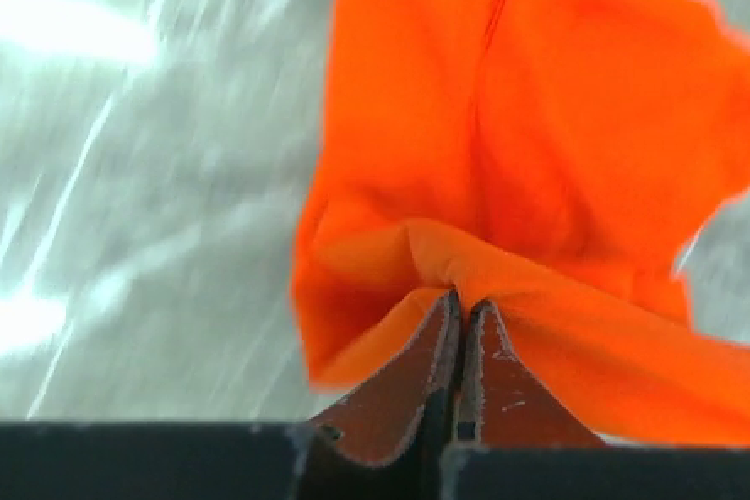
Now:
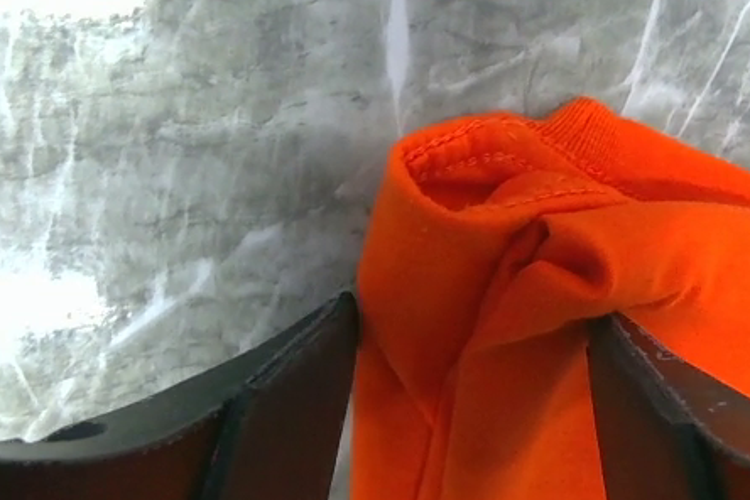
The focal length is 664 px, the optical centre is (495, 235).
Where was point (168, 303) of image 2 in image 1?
out of view
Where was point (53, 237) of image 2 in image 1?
out of view
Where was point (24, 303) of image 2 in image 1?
out of view
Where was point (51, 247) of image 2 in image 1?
out of view
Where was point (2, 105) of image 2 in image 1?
out of view
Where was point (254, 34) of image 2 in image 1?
out of view
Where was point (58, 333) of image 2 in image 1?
out of view
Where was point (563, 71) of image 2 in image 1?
out of view
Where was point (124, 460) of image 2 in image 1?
on the gripper
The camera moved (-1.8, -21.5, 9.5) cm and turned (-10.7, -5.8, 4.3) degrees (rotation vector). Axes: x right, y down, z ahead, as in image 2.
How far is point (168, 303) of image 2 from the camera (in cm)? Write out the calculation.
Match in image 1: out of view, so can't triangulate
Estimated depth ~ 13.8 cm
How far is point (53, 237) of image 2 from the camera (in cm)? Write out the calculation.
Match in image 1: out of view, so can't triangulate
Estimated depth ~ 12.7 cm
